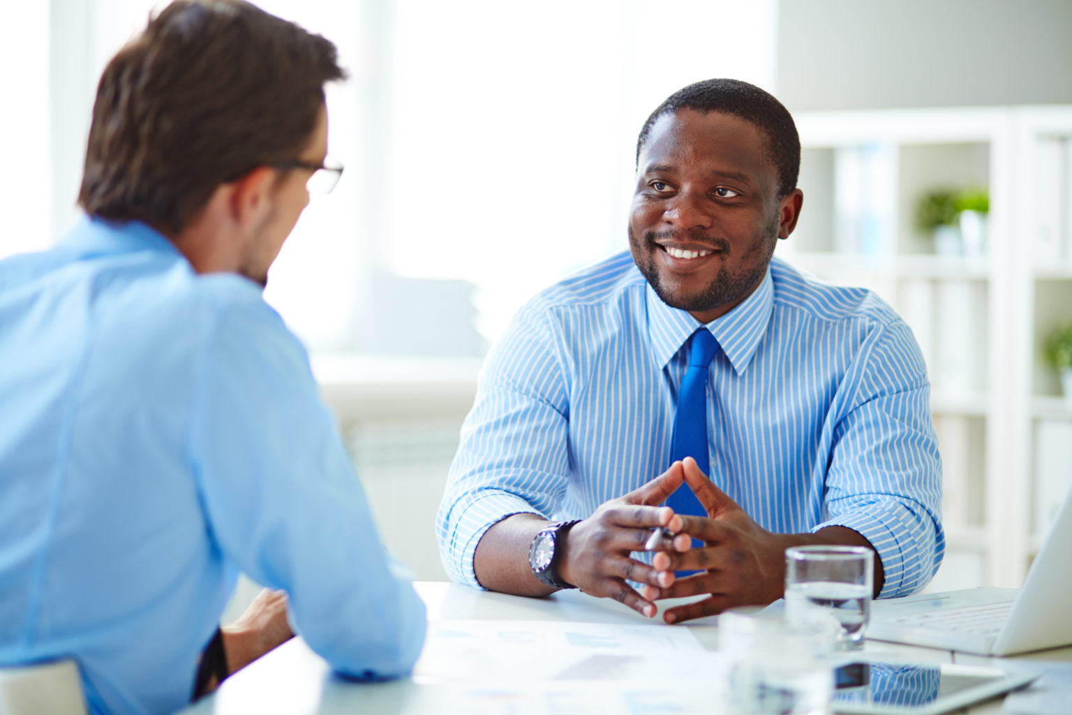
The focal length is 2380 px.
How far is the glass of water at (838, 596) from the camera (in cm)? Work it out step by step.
Edge pixels: (840, 545), (840, 649)
Physical size: about 9.6 cm
Apparent size = 649 - 545 = 104 px
Distance from the camera = focal length * physical size / apparent size = 2380 * 9.6 / 104 = 219.7 cm
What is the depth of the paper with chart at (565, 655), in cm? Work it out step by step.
Edge pixels: (419, 657), (715, 657)
Physical size: about 27.5 cm
Apparent size = 715 - 419 = 296 px
Distance from the camera = focal length * physical size / apparent size = 2380 * 27.5 / 296 = 221.1 cm
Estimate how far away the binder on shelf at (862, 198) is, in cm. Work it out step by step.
Edge pixels: (866, 142), (866, 255)
Physical size: about 19.5 cm
Apparent size = 255 - 142 = 113 px
Distance from the camera = focal length * physical size / apparent size = 2380 * 19.5 / 113 = 410.7 cm
